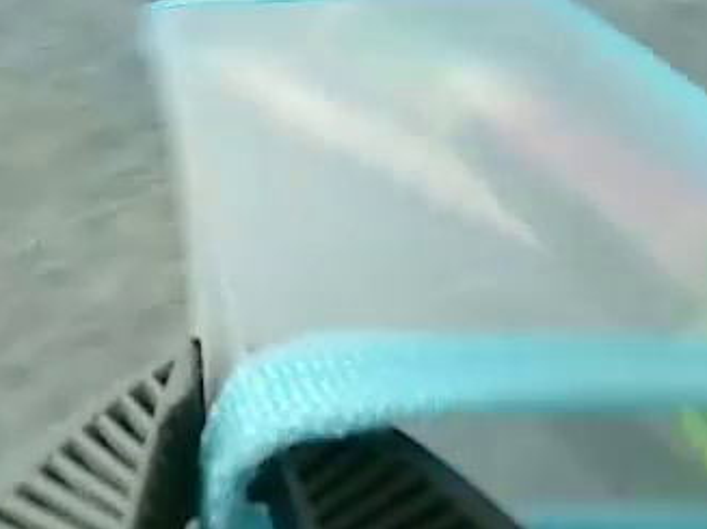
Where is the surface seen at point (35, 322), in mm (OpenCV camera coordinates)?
(-72, 13, 222)

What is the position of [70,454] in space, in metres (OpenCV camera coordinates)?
(-0.030, 0.020, 0.105)

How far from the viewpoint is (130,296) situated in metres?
0.224

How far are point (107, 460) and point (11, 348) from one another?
127 millimetres

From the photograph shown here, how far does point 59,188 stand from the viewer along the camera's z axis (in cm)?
24.3

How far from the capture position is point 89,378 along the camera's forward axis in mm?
212

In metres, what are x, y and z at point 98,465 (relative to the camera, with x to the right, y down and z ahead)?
(-0.026, 0.021, 0.101)

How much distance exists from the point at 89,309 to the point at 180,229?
28 millimetres

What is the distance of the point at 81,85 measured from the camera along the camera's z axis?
0.263 meters

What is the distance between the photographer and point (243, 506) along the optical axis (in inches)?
4.36

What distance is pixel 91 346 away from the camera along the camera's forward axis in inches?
8.55

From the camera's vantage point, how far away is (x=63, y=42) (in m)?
0.274

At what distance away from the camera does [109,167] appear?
246 mm

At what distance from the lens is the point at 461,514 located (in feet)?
0.314
